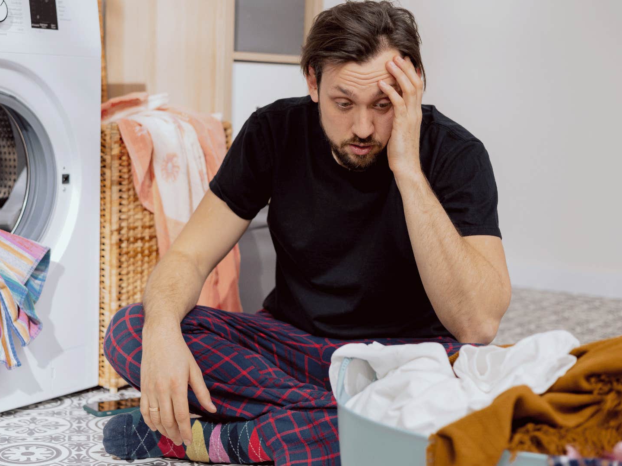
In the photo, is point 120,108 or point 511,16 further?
point 511,16

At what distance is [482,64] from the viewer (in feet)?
10.8

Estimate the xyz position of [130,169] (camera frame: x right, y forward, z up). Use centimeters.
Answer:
(-44, 176, 16)

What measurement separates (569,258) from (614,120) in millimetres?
609

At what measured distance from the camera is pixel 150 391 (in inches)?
41.1

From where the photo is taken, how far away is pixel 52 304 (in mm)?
1640

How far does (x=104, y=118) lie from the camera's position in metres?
1.87

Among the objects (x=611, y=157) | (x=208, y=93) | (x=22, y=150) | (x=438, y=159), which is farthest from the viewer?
(x=611, y=157)

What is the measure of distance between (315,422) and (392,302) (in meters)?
0.29

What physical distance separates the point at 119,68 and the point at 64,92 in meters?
0.64

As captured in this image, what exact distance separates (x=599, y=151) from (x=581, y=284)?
573 millimetres

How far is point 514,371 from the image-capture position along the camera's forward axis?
2.52ft

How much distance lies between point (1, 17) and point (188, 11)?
913mm

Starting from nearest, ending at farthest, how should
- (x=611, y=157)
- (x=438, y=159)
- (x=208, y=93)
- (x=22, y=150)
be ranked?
(x=438, y=159) < (x=22, y=150) < (x=208, y=93) < (x=611, y=157)

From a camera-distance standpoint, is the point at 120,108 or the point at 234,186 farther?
the point at 120,108

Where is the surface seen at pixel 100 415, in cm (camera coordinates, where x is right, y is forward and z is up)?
(-47, 160, -40)

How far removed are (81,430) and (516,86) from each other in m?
2.44

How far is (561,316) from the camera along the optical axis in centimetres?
277

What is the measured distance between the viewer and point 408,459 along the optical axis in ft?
2.25

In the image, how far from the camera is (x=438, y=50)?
3.39m

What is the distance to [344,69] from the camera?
124 cm

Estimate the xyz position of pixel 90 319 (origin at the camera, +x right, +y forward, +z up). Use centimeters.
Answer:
(-53, 174, -21)

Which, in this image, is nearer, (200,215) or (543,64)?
(200,215)
